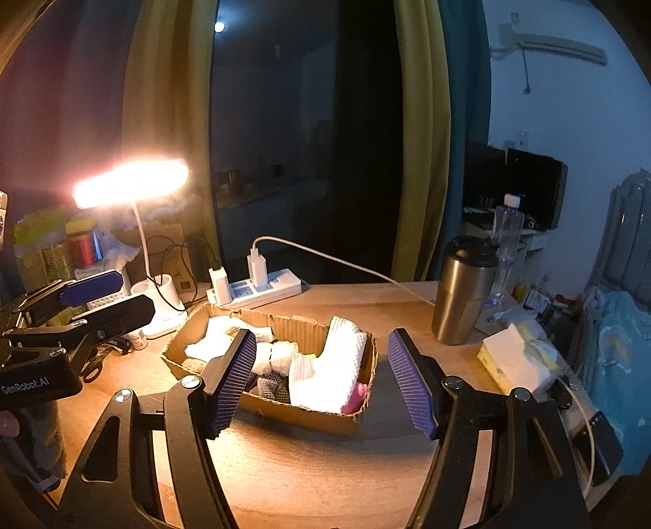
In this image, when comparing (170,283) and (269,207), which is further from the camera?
(269,207)

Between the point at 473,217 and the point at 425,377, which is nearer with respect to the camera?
the point at 425,377

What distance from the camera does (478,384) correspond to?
284mm

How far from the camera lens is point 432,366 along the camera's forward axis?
8.7 centimetres

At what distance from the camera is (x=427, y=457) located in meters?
0.20

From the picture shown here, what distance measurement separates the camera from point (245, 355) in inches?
4.25

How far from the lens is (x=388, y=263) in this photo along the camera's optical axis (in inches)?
40.92

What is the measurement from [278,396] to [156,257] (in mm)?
361

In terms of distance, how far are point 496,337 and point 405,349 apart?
306 mm

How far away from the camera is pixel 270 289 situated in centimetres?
48.8

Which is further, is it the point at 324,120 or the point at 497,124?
the point at 497,124

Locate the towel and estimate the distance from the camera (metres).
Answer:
(338, 366), 0.266 metres

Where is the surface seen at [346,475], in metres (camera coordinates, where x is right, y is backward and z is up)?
(0.026, -0.198, -0.223)

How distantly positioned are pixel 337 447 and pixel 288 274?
371 millimetres

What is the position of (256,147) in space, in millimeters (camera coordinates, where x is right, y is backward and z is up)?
(-208, -717, 378)

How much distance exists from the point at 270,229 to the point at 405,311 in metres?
0.54

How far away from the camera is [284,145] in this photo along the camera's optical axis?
0.76m

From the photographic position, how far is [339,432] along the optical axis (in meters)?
0.24

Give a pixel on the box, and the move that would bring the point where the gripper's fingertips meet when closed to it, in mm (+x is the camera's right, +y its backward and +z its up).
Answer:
[293, 411], offset (-29, -91, -110)
